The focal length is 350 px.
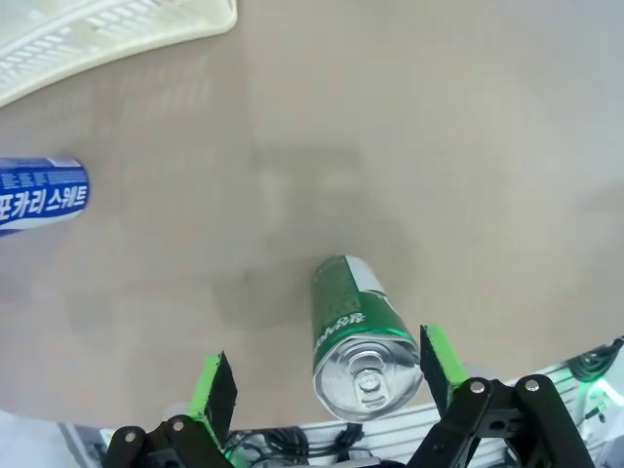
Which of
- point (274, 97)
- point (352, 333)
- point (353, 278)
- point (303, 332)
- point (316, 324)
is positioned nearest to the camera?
point (352, 333)

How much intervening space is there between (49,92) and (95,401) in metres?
0.31

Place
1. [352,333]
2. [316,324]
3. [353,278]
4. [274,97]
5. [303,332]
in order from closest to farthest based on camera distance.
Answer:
[352,333] → [316,324] → [353,278] → [274,97] → [303,332]

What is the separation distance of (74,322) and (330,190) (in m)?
0.27

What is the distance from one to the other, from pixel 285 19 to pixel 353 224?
178 millimetres

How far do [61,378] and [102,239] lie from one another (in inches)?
6.74

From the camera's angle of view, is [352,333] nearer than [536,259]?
Yes

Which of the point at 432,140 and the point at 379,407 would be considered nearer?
the point at 379,407

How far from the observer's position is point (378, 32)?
25.4 cm

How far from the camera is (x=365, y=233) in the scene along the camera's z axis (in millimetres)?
281

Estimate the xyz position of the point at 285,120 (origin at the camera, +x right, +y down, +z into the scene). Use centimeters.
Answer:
(-2.1, -9.2, 26.3)

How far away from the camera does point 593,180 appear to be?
28.5 centimetres

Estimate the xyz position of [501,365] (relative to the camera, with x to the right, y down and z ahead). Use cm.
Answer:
(19.4, 12.9, 31.3)

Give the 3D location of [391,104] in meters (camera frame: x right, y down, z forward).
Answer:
(0.063, -0.108, 0.265)

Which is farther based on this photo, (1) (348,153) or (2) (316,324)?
(1) (348,153)

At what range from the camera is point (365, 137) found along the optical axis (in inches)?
10.58

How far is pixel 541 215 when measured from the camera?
0.945 feet

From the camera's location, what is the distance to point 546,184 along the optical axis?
0.28 metres

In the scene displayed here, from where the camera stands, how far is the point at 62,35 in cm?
17.0

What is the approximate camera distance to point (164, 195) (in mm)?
266

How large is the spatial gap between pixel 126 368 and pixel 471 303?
0.33 meters

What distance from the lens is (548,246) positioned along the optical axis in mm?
294

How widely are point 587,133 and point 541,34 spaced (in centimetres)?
11.1
